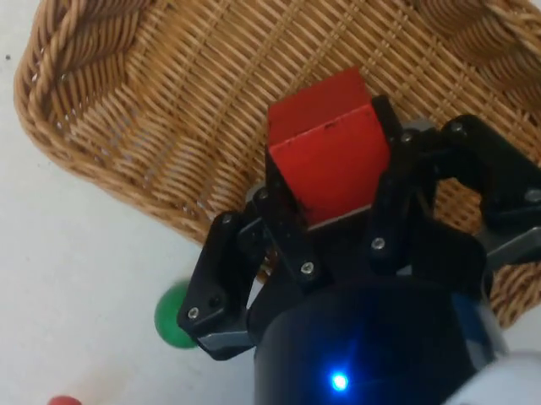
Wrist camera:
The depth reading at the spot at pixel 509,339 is 398 mm.
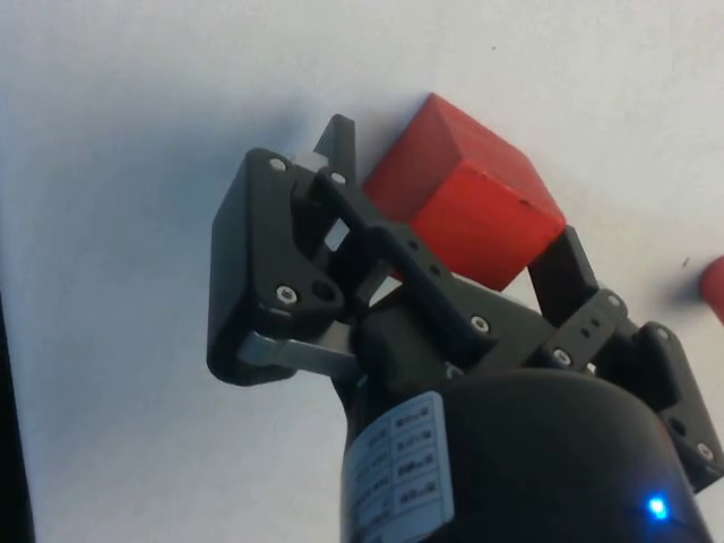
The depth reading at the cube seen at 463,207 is 224 mm.
